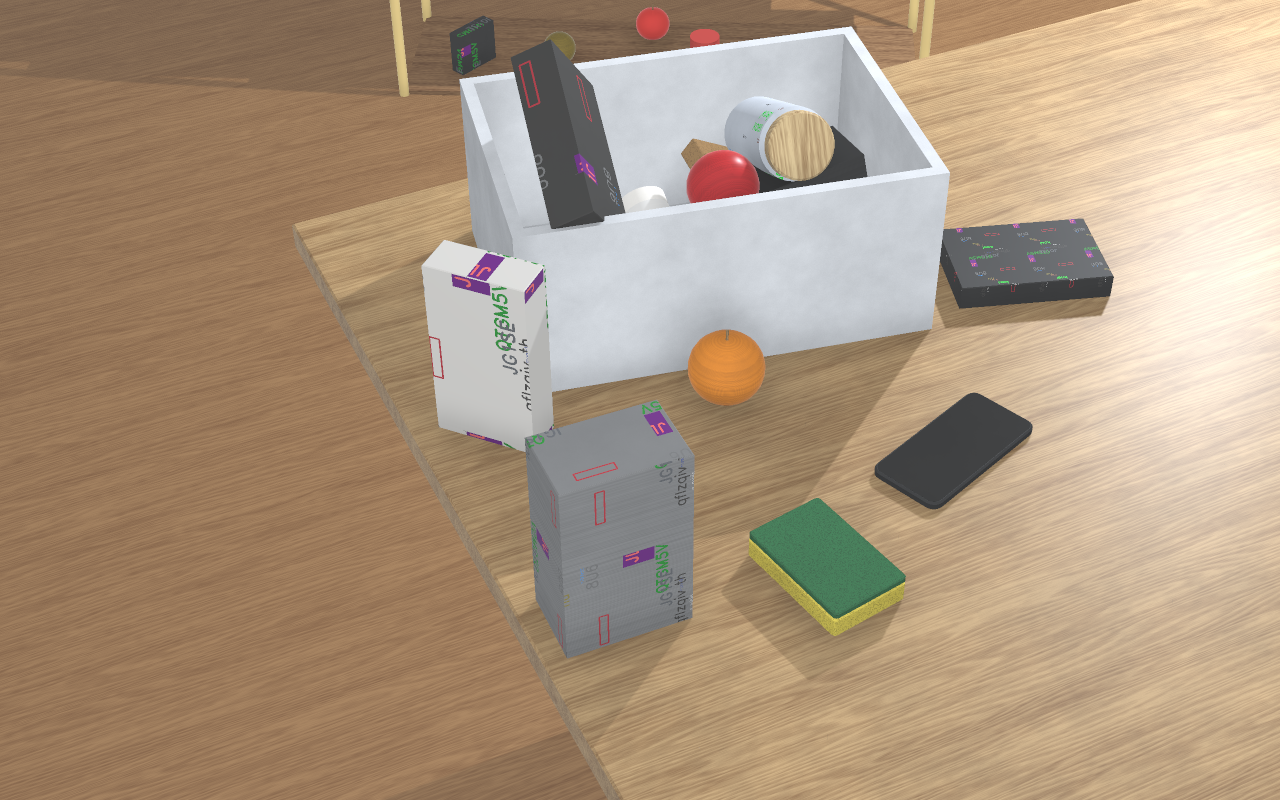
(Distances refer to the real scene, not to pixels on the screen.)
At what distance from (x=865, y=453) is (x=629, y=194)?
0.341m

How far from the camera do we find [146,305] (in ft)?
8.987

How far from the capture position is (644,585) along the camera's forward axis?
137.0 cm

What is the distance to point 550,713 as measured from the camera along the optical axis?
2140 millimetres

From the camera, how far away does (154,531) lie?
7.793ft

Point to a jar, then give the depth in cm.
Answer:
(780, 138), 157.7 cm

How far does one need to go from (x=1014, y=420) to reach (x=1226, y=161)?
1.627 feet

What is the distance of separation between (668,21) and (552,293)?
6.003ft

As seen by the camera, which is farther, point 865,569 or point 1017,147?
point 1017,147

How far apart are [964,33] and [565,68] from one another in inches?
74.60

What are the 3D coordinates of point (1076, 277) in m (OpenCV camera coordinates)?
(0.403, -0.113, 1.702)

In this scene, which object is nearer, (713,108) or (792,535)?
(792,535)

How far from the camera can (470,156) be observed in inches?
67.52

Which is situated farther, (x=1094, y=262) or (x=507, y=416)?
(x=1094, y=262)

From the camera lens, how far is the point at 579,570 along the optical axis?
1331 millimetres

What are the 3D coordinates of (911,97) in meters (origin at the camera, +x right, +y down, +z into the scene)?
(0.293, -0.326, 1.989)

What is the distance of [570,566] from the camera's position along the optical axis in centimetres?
132.5

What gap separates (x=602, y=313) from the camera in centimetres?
158.0

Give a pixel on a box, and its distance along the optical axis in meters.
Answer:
(1024, 263), 1.719 meters
